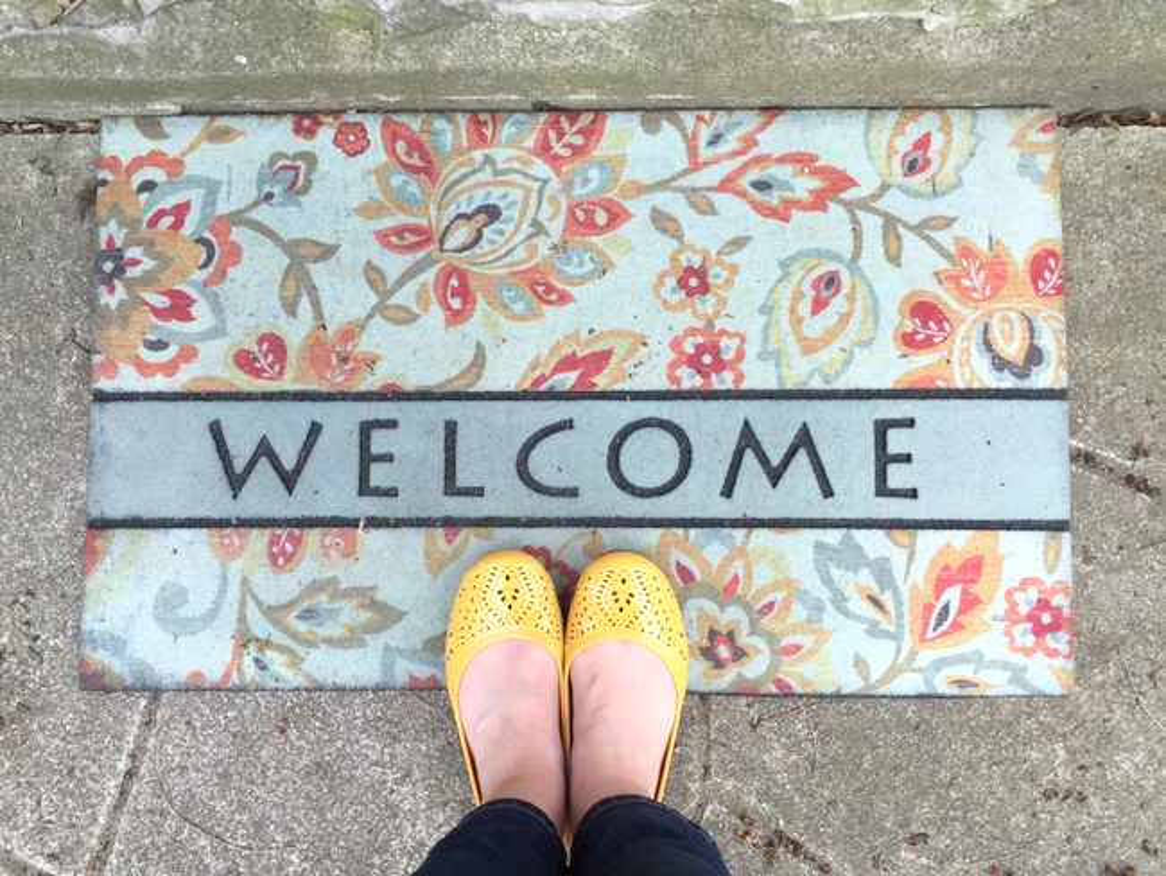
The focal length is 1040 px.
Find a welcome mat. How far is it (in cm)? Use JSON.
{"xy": [583, 390], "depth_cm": 80.4}
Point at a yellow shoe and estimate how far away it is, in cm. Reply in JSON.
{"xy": [499, 618], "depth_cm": 77.7}
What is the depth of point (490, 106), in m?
0.81
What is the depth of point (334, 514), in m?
0.81
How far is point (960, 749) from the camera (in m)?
0.79
